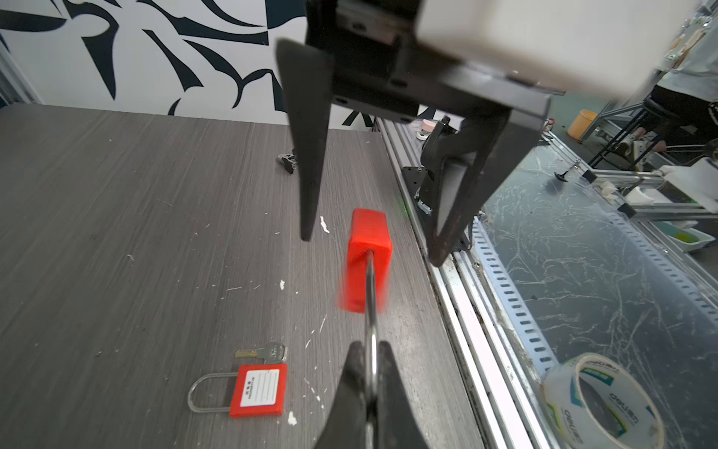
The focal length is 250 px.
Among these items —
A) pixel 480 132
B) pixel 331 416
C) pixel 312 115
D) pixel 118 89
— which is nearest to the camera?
pixel 331 416

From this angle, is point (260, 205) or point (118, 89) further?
point (118, 89)

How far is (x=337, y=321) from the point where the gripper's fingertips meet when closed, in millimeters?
233

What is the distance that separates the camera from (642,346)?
360 millimetres

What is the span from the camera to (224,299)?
30.5 centimetres

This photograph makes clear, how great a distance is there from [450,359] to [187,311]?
12.49 inches

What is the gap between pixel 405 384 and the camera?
0.281 m

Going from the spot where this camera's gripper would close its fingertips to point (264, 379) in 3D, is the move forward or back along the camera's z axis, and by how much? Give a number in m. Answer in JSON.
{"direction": "forward", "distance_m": 0.150}

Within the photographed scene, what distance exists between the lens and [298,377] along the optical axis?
267mm

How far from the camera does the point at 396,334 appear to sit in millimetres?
315

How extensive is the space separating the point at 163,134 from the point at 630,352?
83.7 centimetres

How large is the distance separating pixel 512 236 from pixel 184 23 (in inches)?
28.42

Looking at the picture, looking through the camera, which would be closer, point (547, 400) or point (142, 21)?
point (547, 400)

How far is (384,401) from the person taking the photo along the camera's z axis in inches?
2.57

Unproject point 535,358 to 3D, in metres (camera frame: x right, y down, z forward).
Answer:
(0.215, 0.174, 0.324)

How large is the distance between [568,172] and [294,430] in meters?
0.776

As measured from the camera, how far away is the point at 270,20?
0.495 meters

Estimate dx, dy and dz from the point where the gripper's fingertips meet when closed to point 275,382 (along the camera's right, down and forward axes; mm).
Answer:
(-90, 102, 150)

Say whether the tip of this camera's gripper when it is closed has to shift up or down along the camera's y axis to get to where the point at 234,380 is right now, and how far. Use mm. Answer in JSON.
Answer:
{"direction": "down", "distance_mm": 108}

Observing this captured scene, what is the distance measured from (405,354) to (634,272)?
0.468m

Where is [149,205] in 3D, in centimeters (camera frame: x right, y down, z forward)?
(-32.6, -1.2, 37.1)

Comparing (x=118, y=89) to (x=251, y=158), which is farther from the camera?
(x=118, y=89)

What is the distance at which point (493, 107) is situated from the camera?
109mm

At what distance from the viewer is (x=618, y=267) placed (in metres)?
0.458

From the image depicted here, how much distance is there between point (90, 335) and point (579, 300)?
24.91 inches

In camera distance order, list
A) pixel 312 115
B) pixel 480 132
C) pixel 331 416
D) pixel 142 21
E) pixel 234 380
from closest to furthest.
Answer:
1. pixel 331 416
2. pixel 312 115
3. pixel 480 132
4. pixel 234 380
5. pixel 142 21

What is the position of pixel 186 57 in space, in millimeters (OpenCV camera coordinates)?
(-374, -301, 513)
